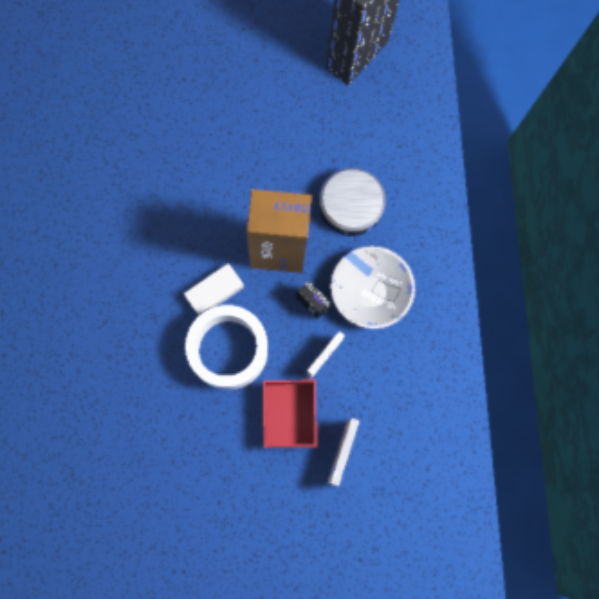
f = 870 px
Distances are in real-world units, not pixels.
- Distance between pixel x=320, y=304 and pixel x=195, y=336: 16 centimetres
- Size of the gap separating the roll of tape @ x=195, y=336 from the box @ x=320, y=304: 6 centimetres
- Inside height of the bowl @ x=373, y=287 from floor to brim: 3 centimetres
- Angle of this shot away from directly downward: 11 degrees
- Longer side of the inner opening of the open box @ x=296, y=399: 8 centimetres
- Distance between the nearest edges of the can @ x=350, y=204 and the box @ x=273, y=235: 3 centimetres
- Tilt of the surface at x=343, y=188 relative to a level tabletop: 0 degrees
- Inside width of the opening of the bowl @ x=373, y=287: 10 centimetres
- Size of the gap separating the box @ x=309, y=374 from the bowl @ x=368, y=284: 2 centimetres
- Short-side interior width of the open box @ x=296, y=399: 6 centimetres
